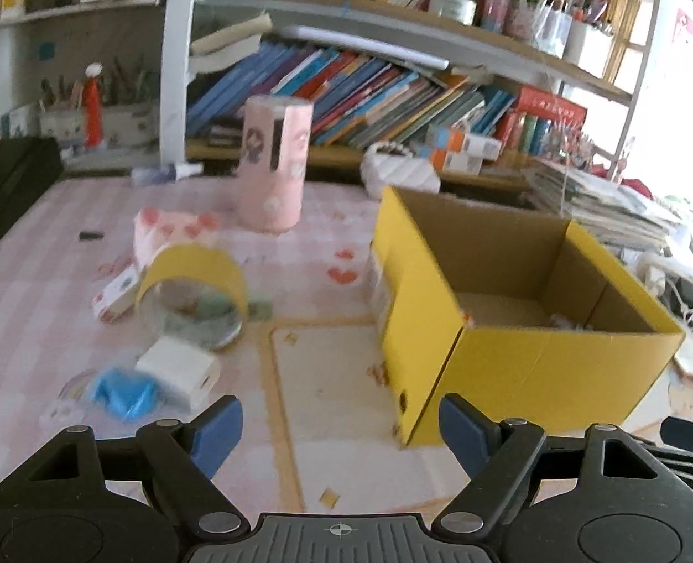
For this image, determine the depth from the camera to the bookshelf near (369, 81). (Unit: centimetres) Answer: 70.2
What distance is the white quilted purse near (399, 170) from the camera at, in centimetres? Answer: 66.8
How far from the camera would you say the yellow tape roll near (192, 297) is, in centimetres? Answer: 35.7
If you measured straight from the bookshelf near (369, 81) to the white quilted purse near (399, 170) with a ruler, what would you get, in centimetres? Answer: 19.3
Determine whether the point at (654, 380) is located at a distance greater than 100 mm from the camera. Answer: Yes.
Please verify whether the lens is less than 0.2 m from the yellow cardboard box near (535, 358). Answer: No.
